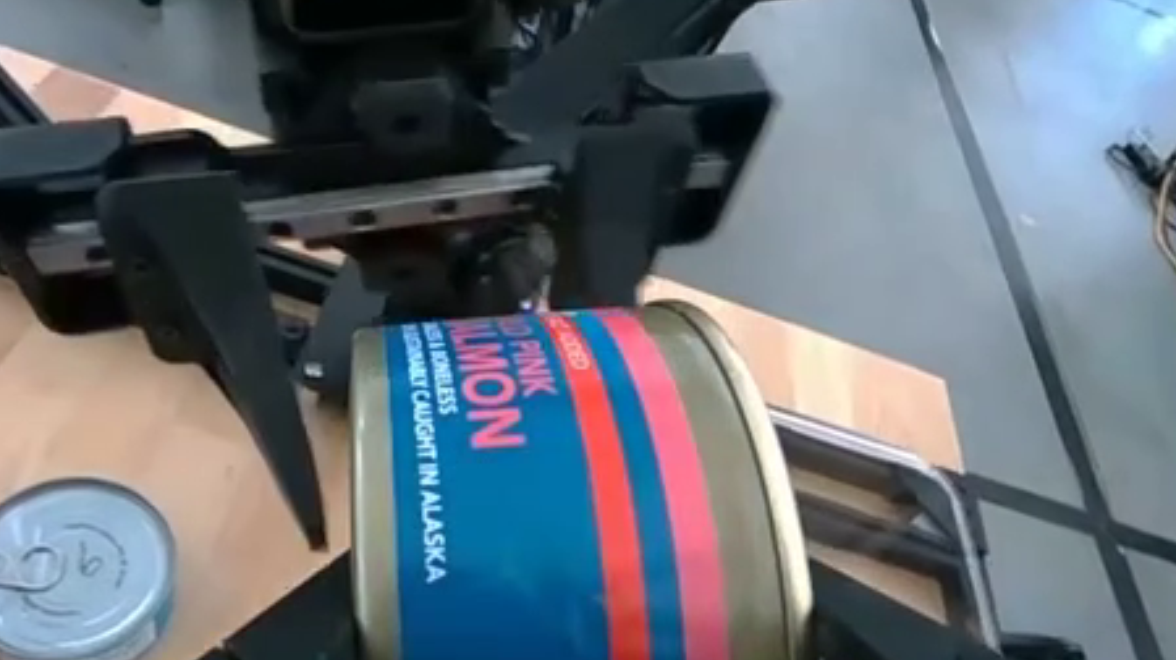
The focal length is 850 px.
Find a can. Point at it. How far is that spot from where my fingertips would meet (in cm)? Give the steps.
Where the fingertips would meet: pixel (575, 575), depth ≈ 10.9 cm
Can: pixel (582, 587), depth ≈ 8.1 cm
Ahead = object depth − fingertip depth = 8.1 − 10.9 = -2.8 cm
Right of the fingertips ≈ -0.2 cm
Down from the fingertips ≈ -0.3 cm
Total distance = √(ahead² + right² + down²) = √((-2.8)² + (-0.2)² + (-0.3)²) = 2.8 cm
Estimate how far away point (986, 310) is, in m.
2.425
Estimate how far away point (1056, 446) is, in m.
2.132
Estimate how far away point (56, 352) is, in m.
0.468
